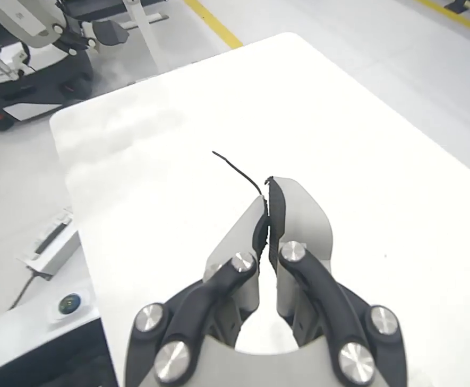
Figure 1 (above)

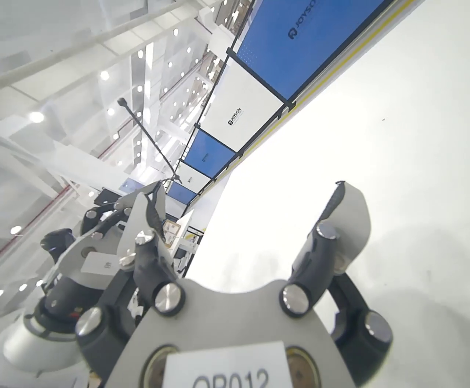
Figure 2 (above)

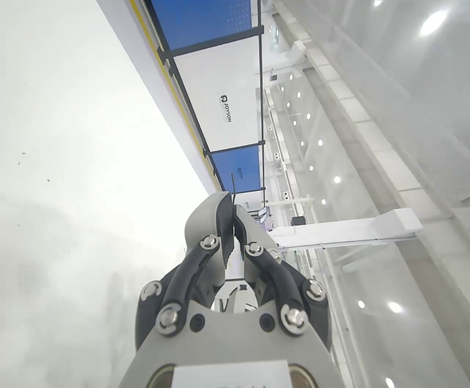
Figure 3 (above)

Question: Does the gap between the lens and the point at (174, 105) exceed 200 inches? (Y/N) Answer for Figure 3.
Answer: N

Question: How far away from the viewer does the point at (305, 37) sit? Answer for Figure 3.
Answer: 205.3 inches

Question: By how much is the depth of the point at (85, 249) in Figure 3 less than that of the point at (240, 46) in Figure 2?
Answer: 67.4 inches

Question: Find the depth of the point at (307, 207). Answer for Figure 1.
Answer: 4.1 inches

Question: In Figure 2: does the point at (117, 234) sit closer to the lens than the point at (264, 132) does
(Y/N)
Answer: Y

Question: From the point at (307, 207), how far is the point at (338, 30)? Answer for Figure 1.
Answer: 78.9 inches

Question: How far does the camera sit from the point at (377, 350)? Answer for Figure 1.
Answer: 2.2 inches

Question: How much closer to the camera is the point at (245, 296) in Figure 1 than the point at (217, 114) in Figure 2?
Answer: 102.1 inches

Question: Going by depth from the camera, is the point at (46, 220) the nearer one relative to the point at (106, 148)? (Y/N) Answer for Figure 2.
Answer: Y

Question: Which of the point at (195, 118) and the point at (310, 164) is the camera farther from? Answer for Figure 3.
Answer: the point at (310, 164)

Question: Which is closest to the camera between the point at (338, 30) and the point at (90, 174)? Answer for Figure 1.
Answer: the point at (90, 174)

